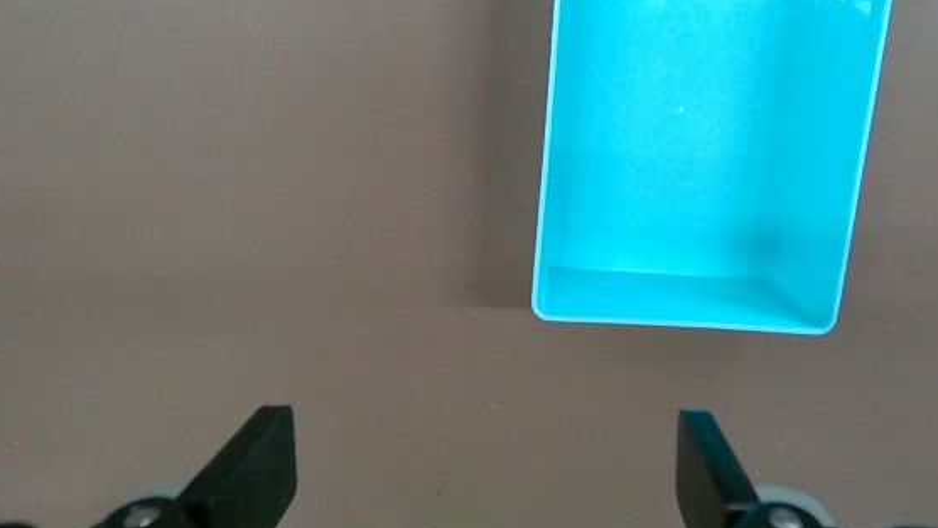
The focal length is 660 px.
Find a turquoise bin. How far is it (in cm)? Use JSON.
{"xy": [721, 16], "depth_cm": 56.1}
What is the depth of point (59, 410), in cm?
61.4
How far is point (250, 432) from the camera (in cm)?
13.4
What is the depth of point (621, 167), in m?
0.585
